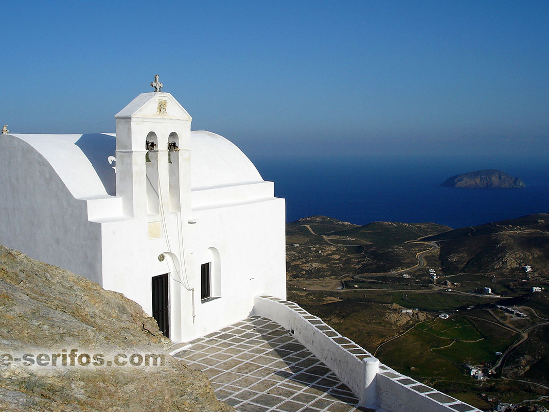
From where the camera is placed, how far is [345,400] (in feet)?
28.6

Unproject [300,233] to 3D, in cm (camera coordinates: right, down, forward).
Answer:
(273, 287, 5783)

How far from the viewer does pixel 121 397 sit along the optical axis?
4122mm

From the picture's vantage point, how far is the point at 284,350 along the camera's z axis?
10.8m

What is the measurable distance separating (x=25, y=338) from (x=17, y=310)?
1.25 ft

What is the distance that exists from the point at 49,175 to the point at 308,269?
34.2 metres

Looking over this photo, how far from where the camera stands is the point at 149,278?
10.6 m

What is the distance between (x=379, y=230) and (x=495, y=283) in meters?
18.0

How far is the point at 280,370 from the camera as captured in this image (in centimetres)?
983

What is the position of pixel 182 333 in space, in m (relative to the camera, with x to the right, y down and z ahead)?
(-1.87, 2.61, 11.28)

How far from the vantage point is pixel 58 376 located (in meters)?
3.92

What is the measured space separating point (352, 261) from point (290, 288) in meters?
10.5

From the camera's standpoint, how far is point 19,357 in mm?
3874

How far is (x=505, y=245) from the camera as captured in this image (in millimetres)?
45595

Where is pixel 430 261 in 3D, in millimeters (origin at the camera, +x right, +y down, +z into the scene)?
(12871, 4611, 45966)

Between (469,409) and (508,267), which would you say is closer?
(469,409)

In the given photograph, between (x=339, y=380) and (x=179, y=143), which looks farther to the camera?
(x=179, y=143)

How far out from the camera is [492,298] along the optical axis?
35953 millimetres

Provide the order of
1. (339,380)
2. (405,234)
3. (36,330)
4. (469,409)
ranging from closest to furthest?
(36,330), (469,409), (339,380), (405,234)

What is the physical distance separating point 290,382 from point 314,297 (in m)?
25.3

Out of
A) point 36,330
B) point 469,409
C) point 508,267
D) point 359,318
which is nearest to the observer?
point 36,330

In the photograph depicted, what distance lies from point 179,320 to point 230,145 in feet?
17.3

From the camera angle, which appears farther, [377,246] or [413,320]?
[377,246]
